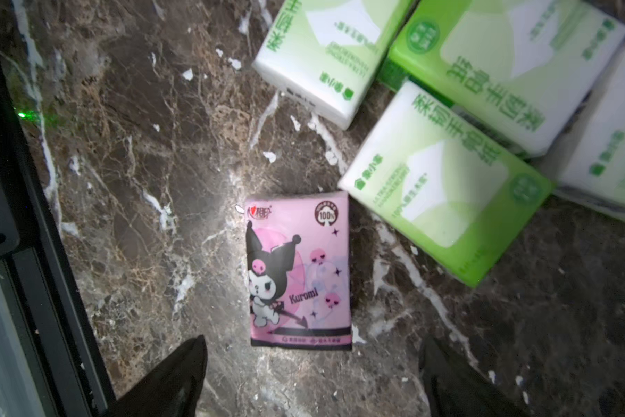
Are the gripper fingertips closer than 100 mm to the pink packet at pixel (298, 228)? Yes
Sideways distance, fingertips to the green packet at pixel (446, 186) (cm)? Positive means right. 5.6
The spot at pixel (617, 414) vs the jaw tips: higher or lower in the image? Lower
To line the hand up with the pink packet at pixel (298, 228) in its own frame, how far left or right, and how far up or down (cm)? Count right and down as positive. (-0.6, -3.3)
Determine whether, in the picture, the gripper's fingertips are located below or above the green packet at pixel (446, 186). Below
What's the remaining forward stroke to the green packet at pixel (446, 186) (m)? 0.030
